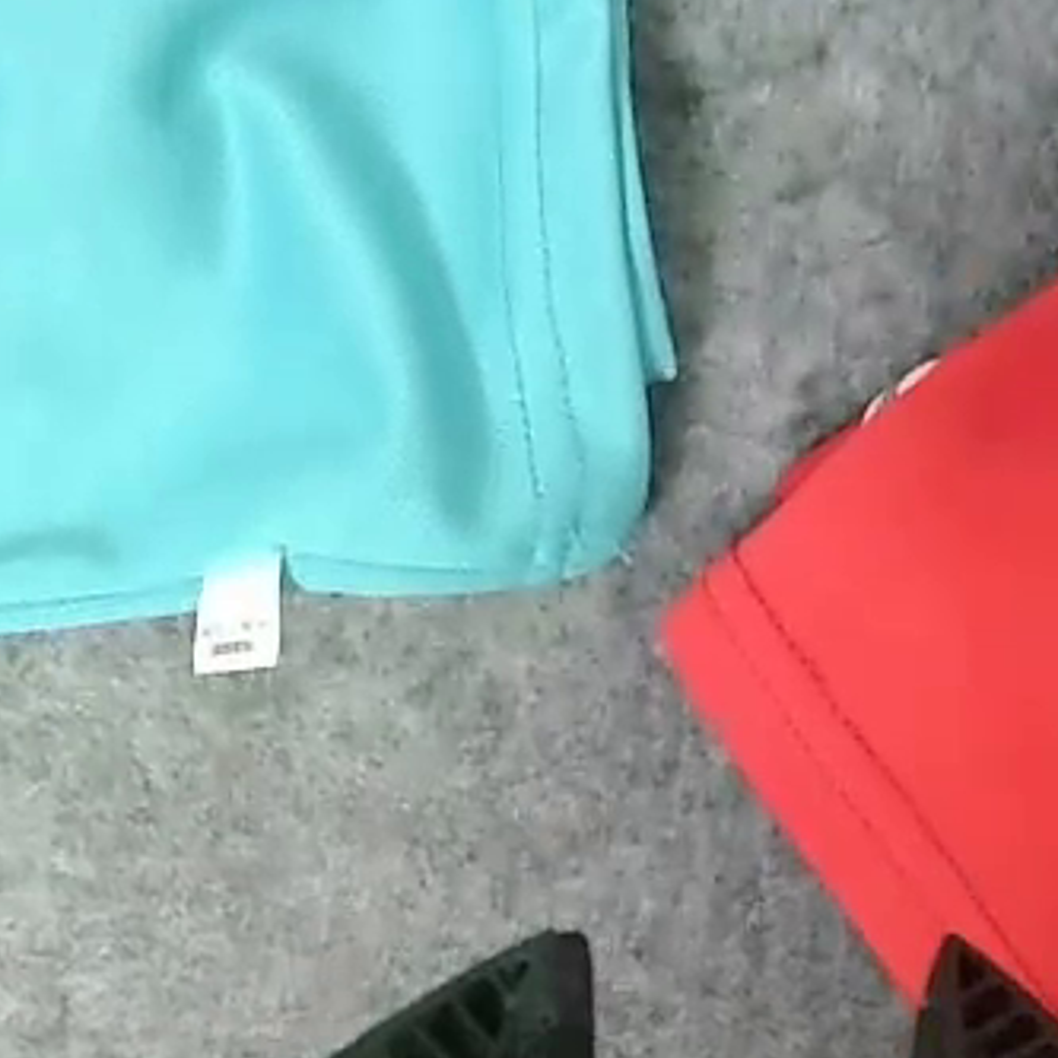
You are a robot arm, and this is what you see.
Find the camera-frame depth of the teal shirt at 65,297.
0.195 m.
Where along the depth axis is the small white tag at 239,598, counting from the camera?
0.217 m.
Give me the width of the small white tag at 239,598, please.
0.012 m.
